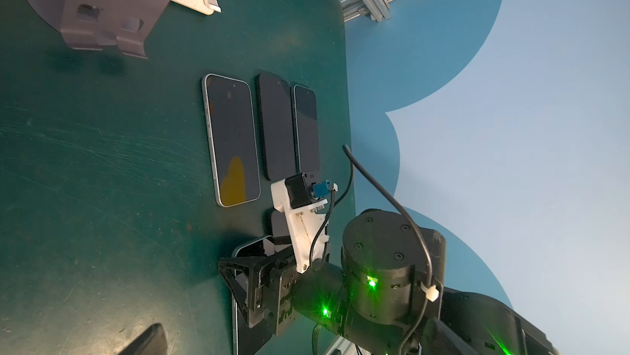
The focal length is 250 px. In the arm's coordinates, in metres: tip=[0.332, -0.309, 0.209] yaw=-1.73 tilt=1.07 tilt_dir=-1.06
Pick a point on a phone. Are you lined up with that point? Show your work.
Phone: at (227, 94)
Spot straight below the gripper: (92, 274)
Offset right in the picture: about 0.123 m
Offset up in the picture: about 0.183 m
Picture right, in the arm's axes = (cos(yaw), sin(yaw)) = (cos(-1.73), sin(-1.73)) = (-0.159, -0.987)
Picture up, in the arm's axes = (-sin(yaw), cos(yaw)) = (0.987, -0.159)
Move = offset right * picture right + offset up * picture up = 0.123 * (-0.159, -0.987) + 0.183 * (0.987, -0.159) = (0.161, -0.150) m
Goal = tip + move = (0.332, -0.309) + (0.161, -0.150) = (0.493, -0.459) m
Length of the move = sqrt(0.161^2 + (-0.150)^2) = 0.220 m
Lined up (within 0.02 m)? 0.220 >= 0.02, so no
